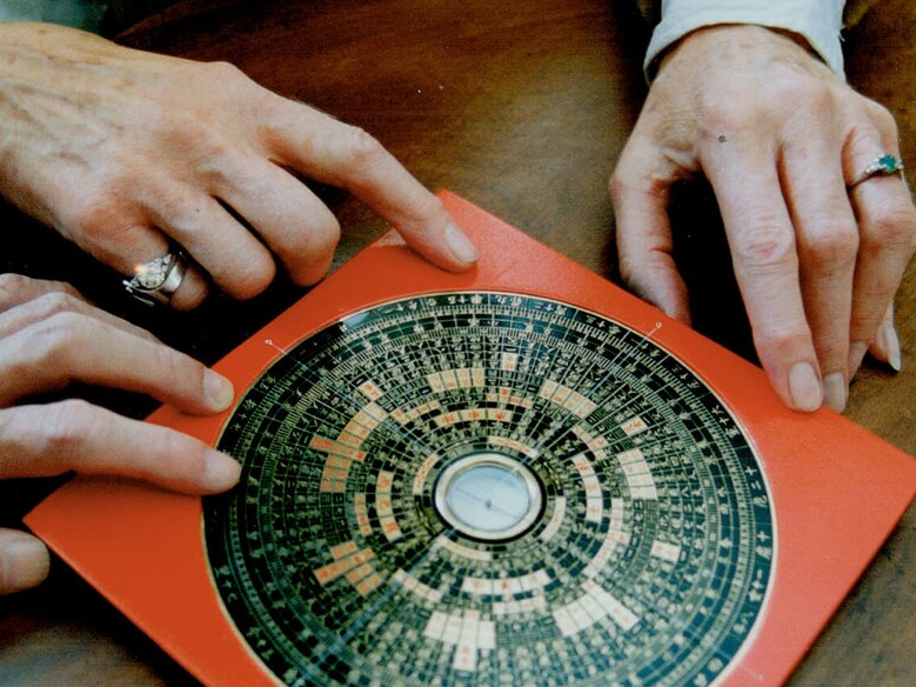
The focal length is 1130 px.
### Tell me the distance from the viewpoint to the compass center disc at [489, 497].
around 12.8 inches

### If I'm looking through this camera, how far away is the luopan compass dial at [489, 527]?
around 12.6 inches

### Estimate the true distance between the feng shui compass at [495, 562] and the luopan compass dial at [489, 527].
around 0.5 inches

### Estimate, in the real 3D scene, the distance from the surface at [862, 166] to the compass center disc at [489, 497].
around 6.4 inches

### Find the distance between the feng shui compass at [495, 562] and the camera.
around 12.3 inches

### What is the distance between the camera and the surface at [862, 166]?
around 14.1 inches

### Compute the depth of the surface at [655, 459] in camera coordinates.
around 12.8 inches

### depth from camera for the surface at [535, 655]
around 11.6 inches

